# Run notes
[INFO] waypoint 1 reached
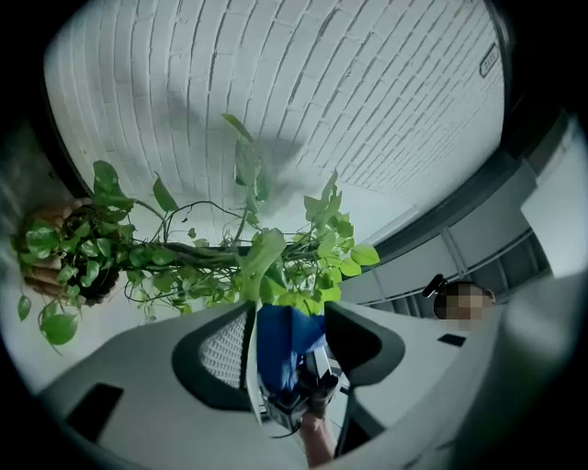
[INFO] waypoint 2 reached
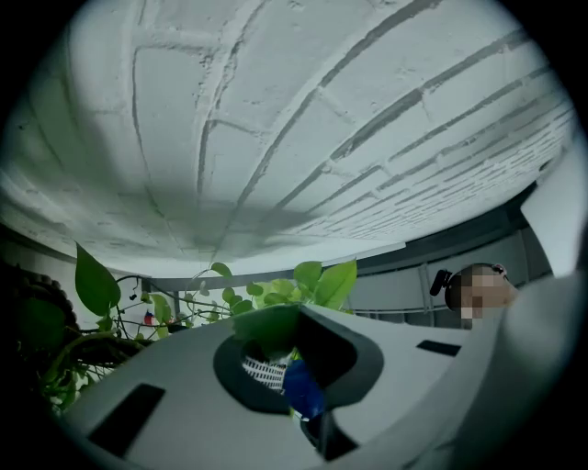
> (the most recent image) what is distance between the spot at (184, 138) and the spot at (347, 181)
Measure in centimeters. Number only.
21.5
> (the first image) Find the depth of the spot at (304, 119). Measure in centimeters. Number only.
43.5
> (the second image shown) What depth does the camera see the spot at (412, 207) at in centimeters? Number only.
36.2
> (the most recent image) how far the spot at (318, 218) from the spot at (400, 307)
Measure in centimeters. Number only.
226.6
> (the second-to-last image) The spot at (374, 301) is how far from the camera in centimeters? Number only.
227.7
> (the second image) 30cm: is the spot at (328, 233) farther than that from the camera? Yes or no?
yes
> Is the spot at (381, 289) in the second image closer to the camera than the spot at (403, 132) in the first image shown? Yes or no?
no
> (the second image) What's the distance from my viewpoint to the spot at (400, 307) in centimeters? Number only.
159.1
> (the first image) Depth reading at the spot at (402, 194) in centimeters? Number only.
103.7
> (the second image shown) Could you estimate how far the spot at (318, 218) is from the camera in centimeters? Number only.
33.1
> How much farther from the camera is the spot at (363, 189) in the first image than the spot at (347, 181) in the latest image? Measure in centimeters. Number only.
68.2
